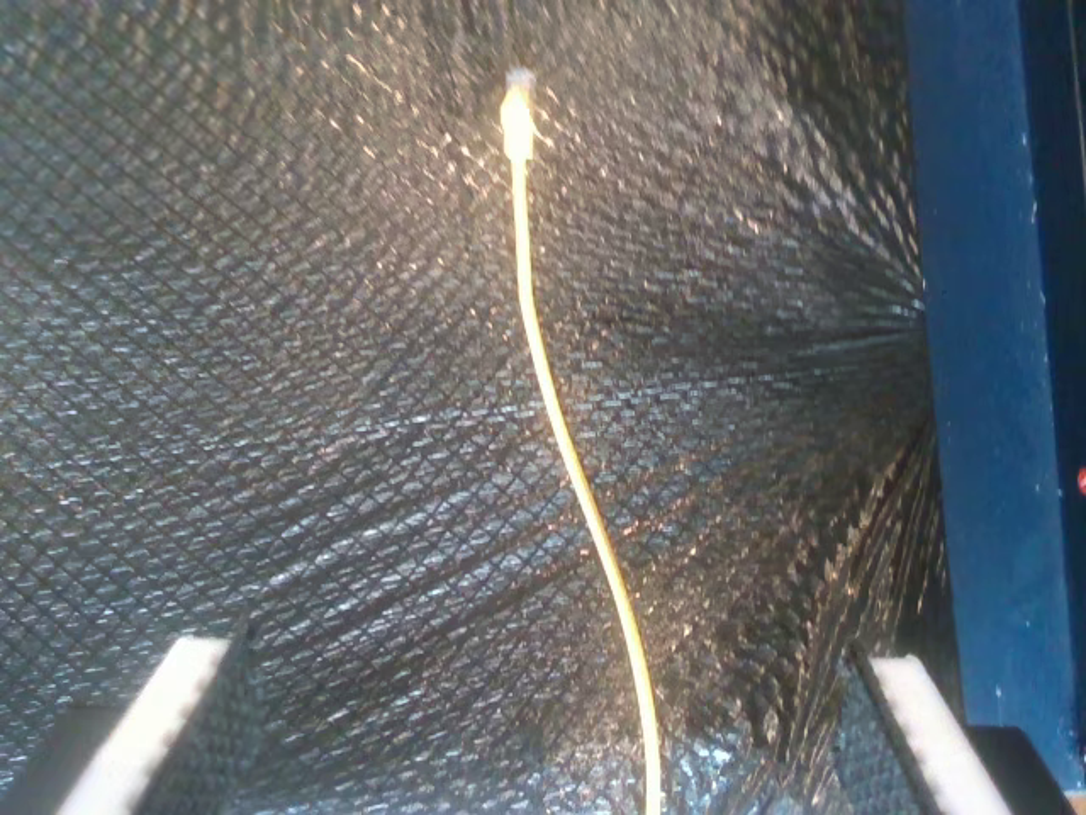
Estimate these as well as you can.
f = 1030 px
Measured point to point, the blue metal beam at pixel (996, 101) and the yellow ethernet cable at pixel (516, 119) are 243 mm apart.
